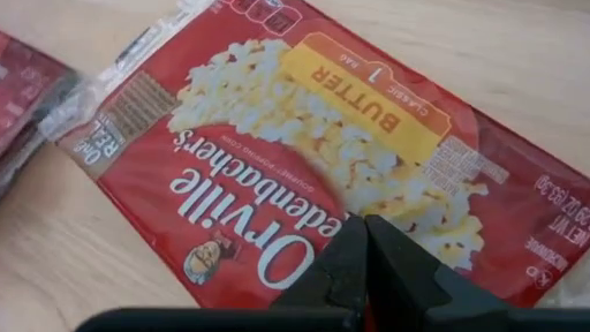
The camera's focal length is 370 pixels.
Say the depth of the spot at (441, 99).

11.0 cm.

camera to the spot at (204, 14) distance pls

13.8 cm.

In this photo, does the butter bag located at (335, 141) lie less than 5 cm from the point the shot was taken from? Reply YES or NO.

NO.

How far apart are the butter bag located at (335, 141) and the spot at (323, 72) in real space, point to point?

2.5 cm.

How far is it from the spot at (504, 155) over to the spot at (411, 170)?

2.6 cm.

